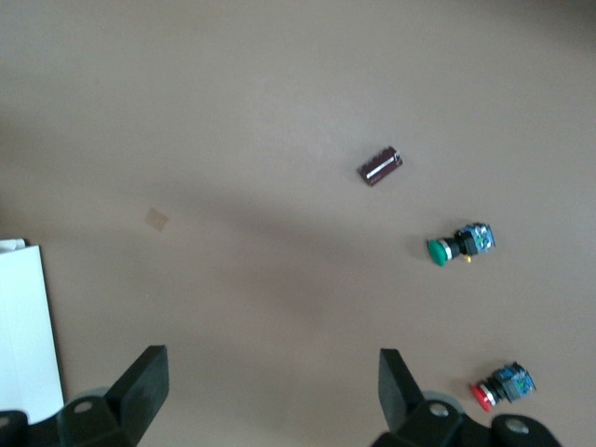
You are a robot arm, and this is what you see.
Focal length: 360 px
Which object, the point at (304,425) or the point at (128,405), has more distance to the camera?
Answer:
the point at (304,425)
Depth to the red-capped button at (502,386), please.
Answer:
roughly 505 mm
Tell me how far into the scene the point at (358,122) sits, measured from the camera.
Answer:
roughly 481 mm
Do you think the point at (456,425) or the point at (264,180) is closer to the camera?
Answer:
the point at (456,425)
